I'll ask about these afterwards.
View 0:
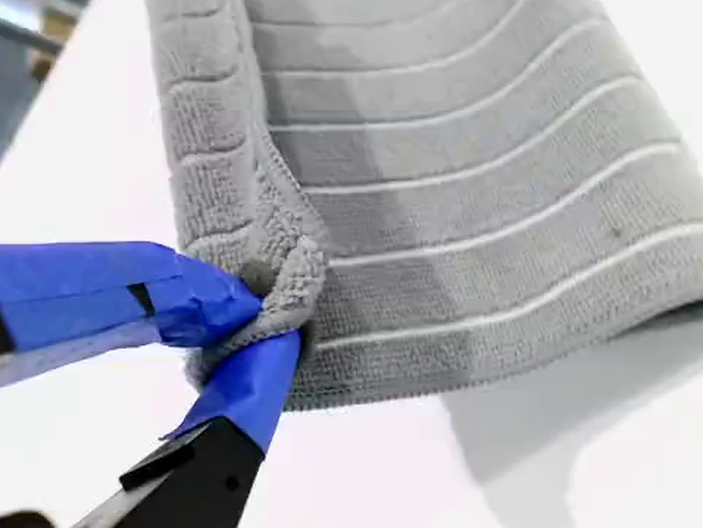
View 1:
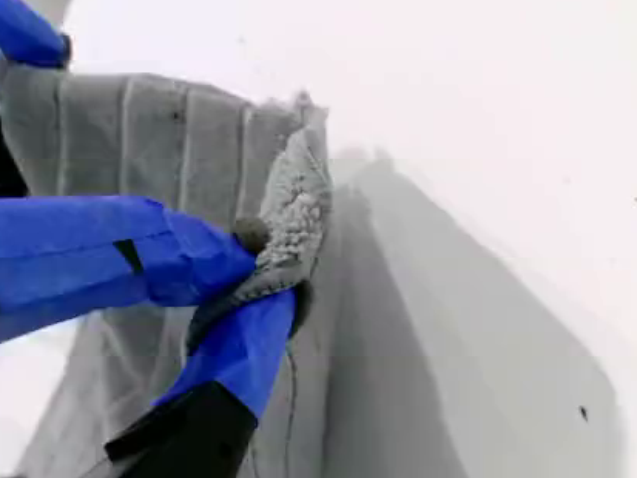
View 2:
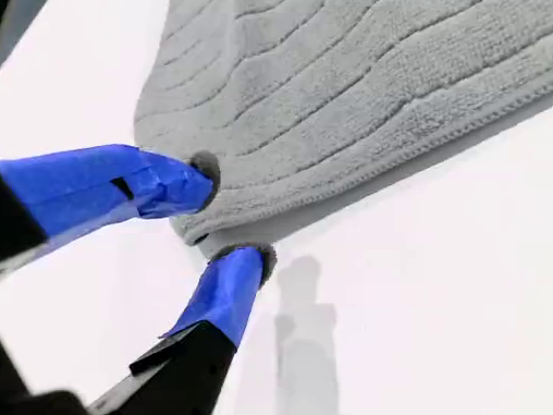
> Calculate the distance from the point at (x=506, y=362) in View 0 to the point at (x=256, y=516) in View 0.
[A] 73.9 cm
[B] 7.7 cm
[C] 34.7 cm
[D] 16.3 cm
[D] 16.3 cm
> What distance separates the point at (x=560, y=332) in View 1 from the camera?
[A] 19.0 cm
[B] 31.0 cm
[A] 19.0 cm
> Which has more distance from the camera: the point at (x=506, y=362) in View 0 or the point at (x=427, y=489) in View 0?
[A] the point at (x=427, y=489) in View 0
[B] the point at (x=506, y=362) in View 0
[A] the point at (x=427, y=489) in View 0
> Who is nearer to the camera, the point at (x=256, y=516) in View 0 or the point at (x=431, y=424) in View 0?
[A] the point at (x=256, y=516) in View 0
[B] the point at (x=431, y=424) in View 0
[B] the point at (x=431, y=424) in View 0
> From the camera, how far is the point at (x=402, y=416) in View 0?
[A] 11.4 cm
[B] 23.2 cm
[B] 23.2 cm
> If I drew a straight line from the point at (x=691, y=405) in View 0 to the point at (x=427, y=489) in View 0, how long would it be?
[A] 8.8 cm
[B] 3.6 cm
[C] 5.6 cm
[A] 8.8 cm
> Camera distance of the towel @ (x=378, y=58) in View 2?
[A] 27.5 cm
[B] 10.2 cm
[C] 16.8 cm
[C] 16.8 cm
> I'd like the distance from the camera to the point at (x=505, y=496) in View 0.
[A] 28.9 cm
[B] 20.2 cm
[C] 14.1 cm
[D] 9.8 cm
[B] 20.2 cm
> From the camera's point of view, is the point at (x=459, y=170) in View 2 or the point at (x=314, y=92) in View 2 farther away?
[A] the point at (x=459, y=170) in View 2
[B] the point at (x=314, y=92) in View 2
[B] the point at (x=314, y=92) in View 2
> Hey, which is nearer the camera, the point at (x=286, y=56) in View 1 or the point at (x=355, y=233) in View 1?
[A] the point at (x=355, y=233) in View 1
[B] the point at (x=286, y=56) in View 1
[A] the point at (x=355, y=233) in View 1
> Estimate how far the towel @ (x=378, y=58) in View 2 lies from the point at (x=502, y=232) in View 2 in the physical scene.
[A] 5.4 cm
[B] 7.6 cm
[B] 7.6 cm
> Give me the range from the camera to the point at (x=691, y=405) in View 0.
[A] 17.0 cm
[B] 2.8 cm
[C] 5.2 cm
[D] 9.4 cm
[A] 17.0 cm
